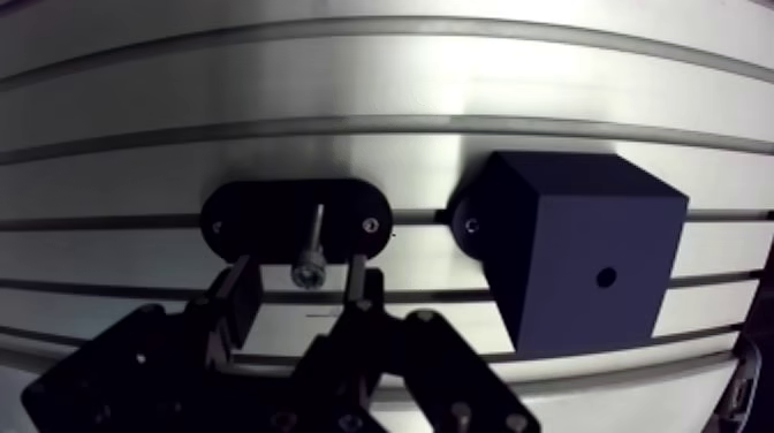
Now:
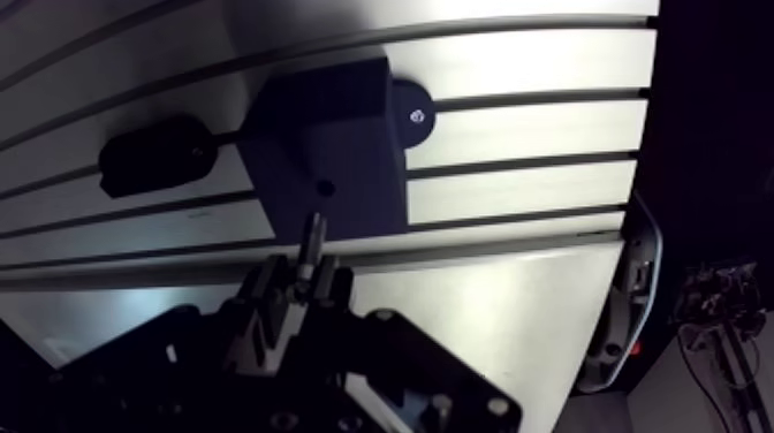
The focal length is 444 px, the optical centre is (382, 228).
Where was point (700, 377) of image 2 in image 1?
out of view
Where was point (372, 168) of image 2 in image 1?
[653, 256]
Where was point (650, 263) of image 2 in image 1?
[748, 381]
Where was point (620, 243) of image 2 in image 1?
[732, 362]
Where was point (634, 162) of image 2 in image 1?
[756, 282]
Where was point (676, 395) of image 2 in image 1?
out of view
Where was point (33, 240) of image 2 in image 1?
[38, 301]
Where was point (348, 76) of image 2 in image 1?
[597, 163]
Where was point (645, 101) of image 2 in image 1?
[773, 223]
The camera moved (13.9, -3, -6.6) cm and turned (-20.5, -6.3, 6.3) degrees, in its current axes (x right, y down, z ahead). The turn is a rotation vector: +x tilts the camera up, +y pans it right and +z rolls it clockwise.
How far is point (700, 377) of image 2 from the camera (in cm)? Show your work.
Match in image 1: out of view, so can't triangulate
Depth by eye: about 167.4 cm
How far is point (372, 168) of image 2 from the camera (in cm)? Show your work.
Match in image 1: (653, 256)
Lens distortion: too large to triangulate
Depth by eye: about 21.1 cm
